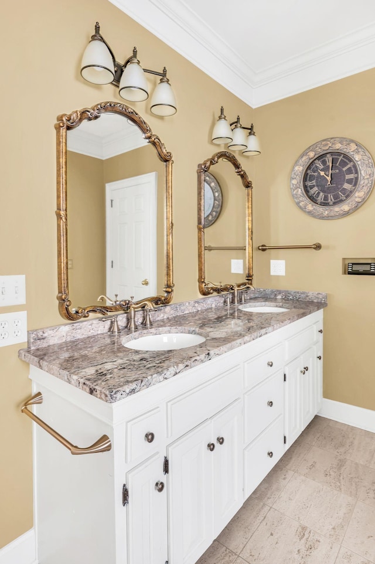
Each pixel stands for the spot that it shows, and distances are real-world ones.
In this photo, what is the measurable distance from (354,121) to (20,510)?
2.94m

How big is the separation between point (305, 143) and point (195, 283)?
1.41 meters

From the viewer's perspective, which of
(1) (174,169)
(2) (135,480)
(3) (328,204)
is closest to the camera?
(2) (135,480)

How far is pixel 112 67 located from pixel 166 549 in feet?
6.35

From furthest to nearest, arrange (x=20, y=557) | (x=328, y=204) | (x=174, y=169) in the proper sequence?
(x=328, y=204), (x=174, y=169), (x=20, y=557)

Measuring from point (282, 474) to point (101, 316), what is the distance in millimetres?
1390

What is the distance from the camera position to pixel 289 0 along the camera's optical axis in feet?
6.16

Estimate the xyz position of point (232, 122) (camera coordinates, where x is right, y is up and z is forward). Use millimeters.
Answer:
(340, 1208, 2500)

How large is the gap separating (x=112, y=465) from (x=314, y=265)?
2078 millimetres

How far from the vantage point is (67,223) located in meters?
1.45

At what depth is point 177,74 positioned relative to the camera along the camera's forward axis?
202 centimetres

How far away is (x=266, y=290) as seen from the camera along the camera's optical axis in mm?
2785

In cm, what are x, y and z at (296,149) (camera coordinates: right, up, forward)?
(86, 103, 258)

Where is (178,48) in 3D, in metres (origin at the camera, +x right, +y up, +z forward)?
(-0.06, 1.42, 2.01)

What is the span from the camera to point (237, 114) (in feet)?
8.45

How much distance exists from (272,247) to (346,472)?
160 centimetres

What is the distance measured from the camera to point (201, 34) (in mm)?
2090

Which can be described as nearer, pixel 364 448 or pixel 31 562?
pixel 31 562

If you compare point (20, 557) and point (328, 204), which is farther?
point (328, 204)

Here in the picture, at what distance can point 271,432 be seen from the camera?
5.83 feet

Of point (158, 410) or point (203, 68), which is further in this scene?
point (203, 68)

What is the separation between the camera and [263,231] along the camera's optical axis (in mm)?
2785

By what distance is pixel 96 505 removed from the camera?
3.40ft
